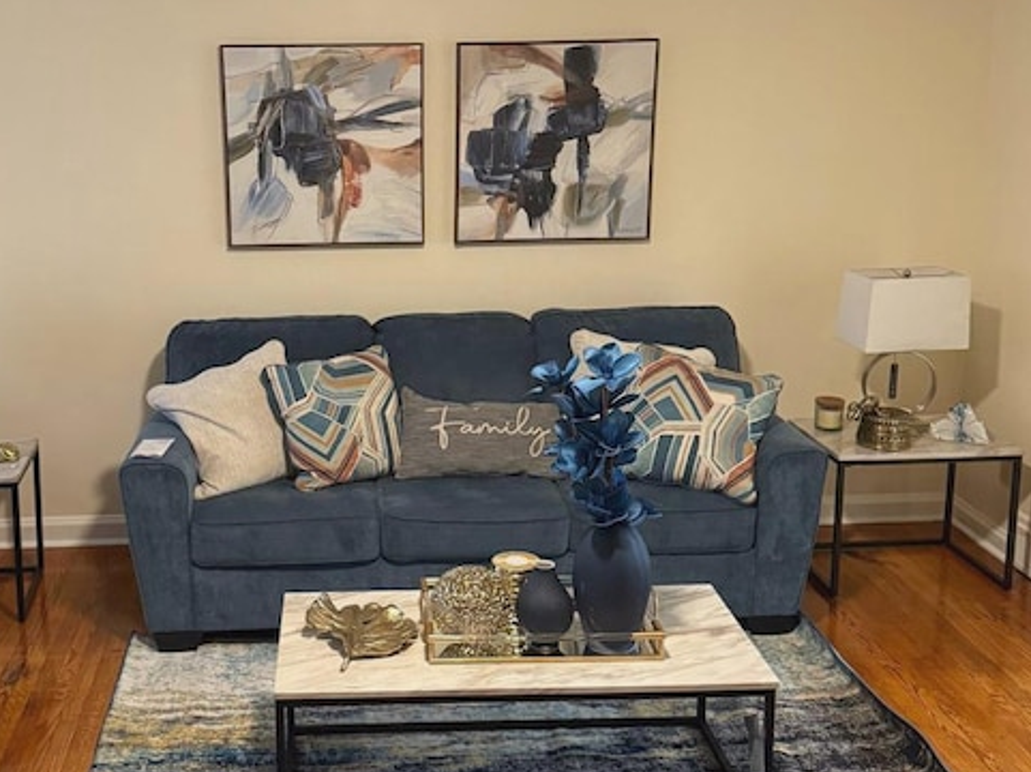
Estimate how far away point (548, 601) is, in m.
3.531
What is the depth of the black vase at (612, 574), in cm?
356.2
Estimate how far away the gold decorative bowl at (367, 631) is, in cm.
361.3
